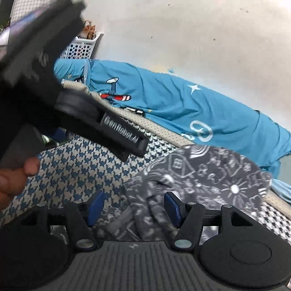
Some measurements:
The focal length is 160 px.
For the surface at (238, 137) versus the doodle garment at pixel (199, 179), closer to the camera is the doodle garment at pixel (199, 179).
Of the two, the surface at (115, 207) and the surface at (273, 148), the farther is the surface at (273, 148).
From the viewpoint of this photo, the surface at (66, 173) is 0.285 m away.
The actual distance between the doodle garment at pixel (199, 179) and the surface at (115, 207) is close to 0.140 m.
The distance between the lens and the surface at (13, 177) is 0.093 m.
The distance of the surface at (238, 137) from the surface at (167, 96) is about 0.248 m.
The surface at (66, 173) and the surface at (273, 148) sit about 0.485 m from each other.
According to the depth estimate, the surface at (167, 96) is 0.509 m from the camera.
